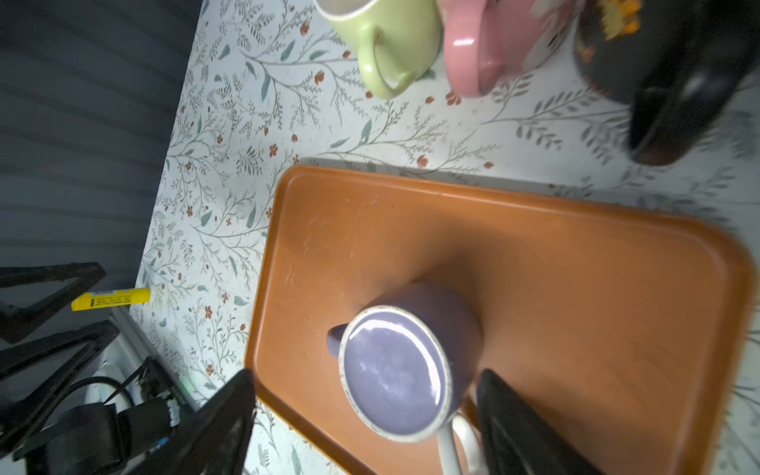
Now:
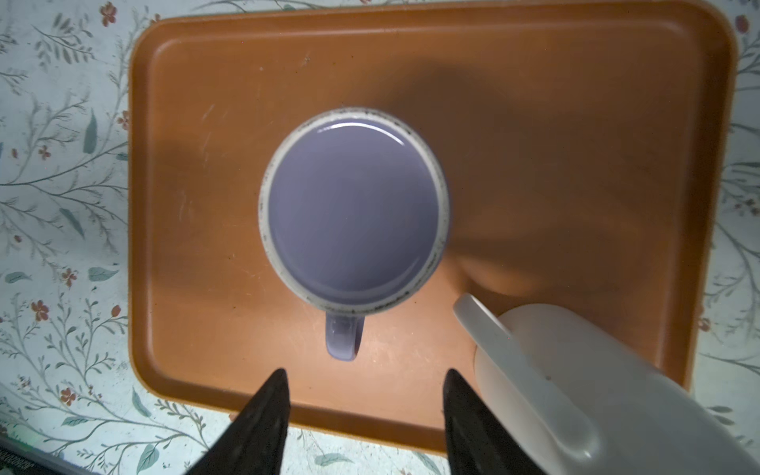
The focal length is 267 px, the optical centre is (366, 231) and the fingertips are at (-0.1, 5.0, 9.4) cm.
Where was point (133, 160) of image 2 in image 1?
[269, 238]
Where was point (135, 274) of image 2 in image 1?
[257, 308]
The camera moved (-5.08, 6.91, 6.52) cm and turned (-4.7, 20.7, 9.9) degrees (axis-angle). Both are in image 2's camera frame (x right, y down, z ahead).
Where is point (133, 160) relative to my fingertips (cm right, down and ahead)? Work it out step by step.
Match in image 1: (269, 238)
Lens distortion: small
Corrected for the turn = (269, 238) rotated by (4.7, -20.7, -9.9) degrees = (139, 245)
Shift in y = 245 - 160 = 85 px
Pixels from centre = 245 - 231 = 14 px
Depth = (focal length * move down - pixels from centre * move ahead) / shift = (267 * 6.91 - 14 * 6.52) / 85 = (1844.97 - 91.28) / 85 = 1753.69 / 85 = 20.6 cm
Right of the camera ~ -18.0 cm
Down from the camera ~ -5.2 cm
From the fingertips = (right, down, depth) - fingertips = (-18.0, -5.2, 20.6) - (-0.1, 5.0, 9.4) = (-17.9, -10.2, 11.2) cm
Between the fingers? no
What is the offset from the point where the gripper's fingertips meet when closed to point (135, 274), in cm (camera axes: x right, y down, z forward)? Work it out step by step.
Match in image 1: (257, 308)
Lens distortion: small
Corrected for the turn = (257, 308) rotated by (4.7, -20.7, -9.9) degrees = (142, 331)
Shift in y = 331 - 274 = 57 px
Pixels from centre = 331 - 231 = 100 px
Depth = (focal length * move down - pixels from centre * move ahead) / shift = (267 * 6.91 - 100 * 6.52) / 57 = (1844.97 - 652) / 57 = 1192.97 / 57 = 20.9 cm
Right of the camera ~ -18.1 cm
Down from the camera ~ 3.1 cm
From the fingertips = (right, down, depth) - fingertips = (-18.1, 3.1, 20.9) - (-0.1, 5.0, 9.4) = (-18.0, -1.9, 11.5) cm
Between the fingers? no
